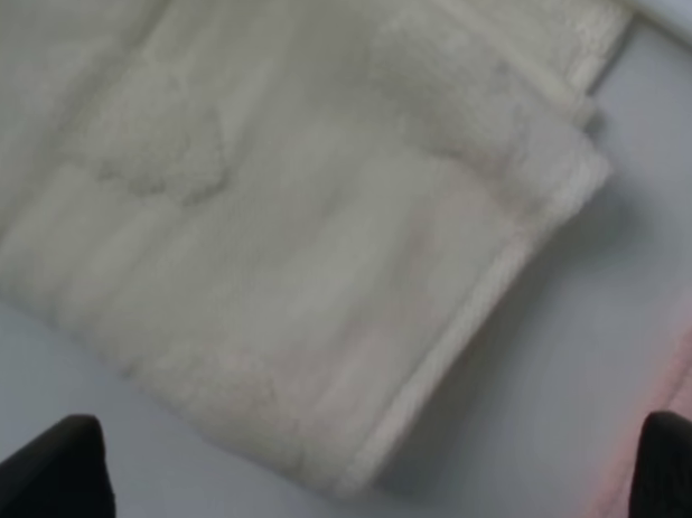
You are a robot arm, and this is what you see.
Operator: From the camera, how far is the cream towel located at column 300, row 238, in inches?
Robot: Its depth is about 6.5 in.
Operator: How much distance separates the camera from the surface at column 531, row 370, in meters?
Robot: Around 0.169 m.
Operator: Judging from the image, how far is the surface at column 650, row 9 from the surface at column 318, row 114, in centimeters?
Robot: Looks like 7.8 cm.
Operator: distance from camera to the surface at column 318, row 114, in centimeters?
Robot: Estimated at 16.1 cm.
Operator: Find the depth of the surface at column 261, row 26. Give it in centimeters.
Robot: I'd say 16.0 cm.
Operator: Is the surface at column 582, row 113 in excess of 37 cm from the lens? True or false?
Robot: false
